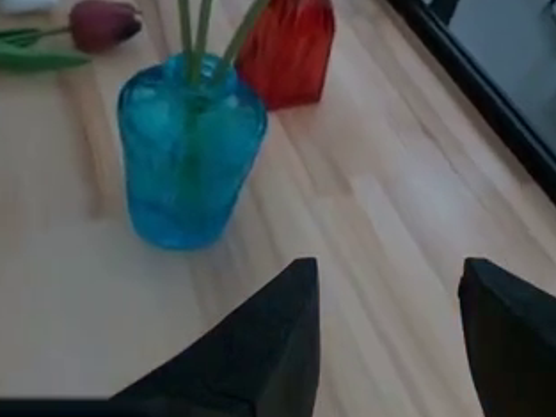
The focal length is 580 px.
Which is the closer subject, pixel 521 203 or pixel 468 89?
pixel 521 203

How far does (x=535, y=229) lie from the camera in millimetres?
381

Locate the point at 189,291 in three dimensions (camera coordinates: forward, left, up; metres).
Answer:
(0.297, 0.043, -0.041)

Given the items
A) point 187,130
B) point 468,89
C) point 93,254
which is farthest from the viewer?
point 468,89

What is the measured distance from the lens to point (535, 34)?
8.242 feet

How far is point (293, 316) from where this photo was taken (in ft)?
0.259

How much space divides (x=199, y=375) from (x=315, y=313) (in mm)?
29

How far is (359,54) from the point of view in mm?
483

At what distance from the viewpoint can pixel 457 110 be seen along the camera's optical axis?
1.504 feet

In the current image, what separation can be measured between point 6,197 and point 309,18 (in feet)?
0.679

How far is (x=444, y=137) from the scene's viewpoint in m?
0.429

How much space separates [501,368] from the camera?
0.083 meters

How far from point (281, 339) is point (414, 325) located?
252 millimetres

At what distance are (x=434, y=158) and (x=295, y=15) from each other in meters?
0.142

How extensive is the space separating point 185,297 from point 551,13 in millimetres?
2970

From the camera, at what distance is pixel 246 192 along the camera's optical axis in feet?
1.144

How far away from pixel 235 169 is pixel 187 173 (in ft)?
0.071

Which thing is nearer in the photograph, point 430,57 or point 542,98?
point 430,57

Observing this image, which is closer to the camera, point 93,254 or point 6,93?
point 93,254

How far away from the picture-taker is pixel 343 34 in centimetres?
49.9

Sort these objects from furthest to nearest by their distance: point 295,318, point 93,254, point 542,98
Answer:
point 542,98 > point 93,254 > point 295,318

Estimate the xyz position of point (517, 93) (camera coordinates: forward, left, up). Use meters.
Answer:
(2.134, -0.933, 0.448)

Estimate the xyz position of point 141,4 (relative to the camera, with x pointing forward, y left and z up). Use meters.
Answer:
(0.460, 0.106, 0.161)
